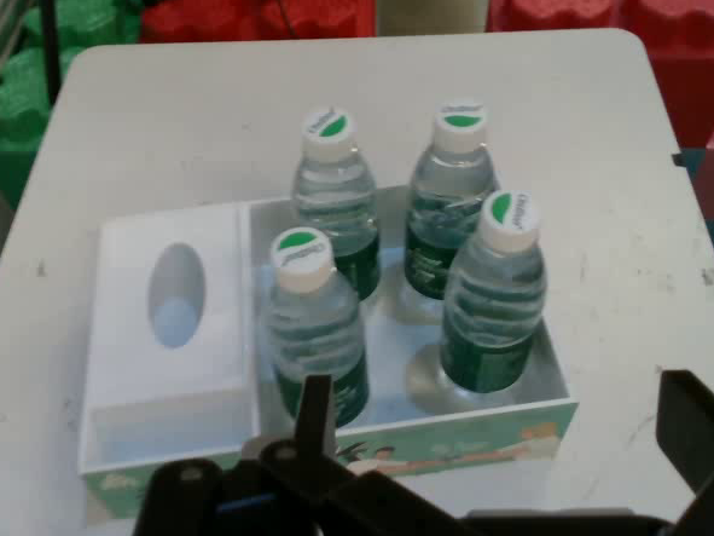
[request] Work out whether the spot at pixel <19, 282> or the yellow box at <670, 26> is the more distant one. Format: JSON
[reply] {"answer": null}
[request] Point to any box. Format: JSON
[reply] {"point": [479, 432]}
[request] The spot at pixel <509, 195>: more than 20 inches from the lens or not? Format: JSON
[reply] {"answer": false}
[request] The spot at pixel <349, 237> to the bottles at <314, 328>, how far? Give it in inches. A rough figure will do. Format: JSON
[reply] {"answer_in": 4}
